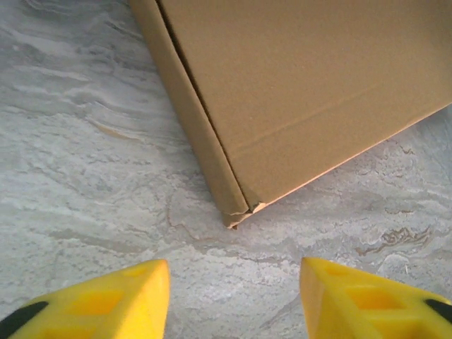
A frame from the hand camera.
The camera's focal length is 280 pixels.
Moving forward 0.18 meters along where it's aimed, does the hand stay short of the box @ column 283, row 88?
No.
For the gripper to line up with the box @ column 283, row 88, what vertical move in the tool frame is needed, in m?
Jog 0.048 meters up.
Please report the left/right offset of the box @ column 283, row 88 from the gripper. Use m.
Around 0.025 meters right.
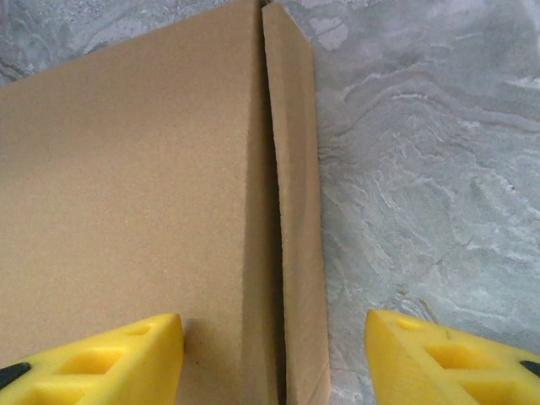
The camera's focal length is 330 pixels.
Moving forward 0.05 meters along where it's aimed, does the hand stay short of the cardboard @ column 154, row 196?
No.
For the gripper to line up with the cardboard @ column 154, row 196, what vertical move in the tool frame is needed, in m?
Jog 0.027 meters up.
Please report the left/right offset of the cardboard @ column 154, row 196 from the gripper. Use m.
Around 0.040 meters left.
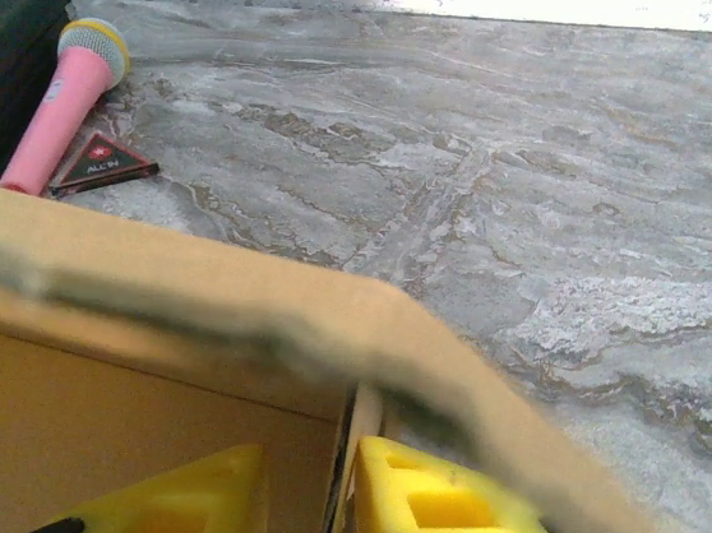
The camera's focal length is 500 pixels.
Moving forward 0.2 meters along where it's aimed, does the hand stay short of the cardboard @ column 129, row 347?
No.
For the gripper to line up with the microphone @ column 92, row 50, what vertical move in the tool frame is needed, in m?
Jog 0.068 meters up.
Please report the left/right offset of the cardboard @ column 129, row 347 from the gripper. Use m.
Around 0.069 meters left.
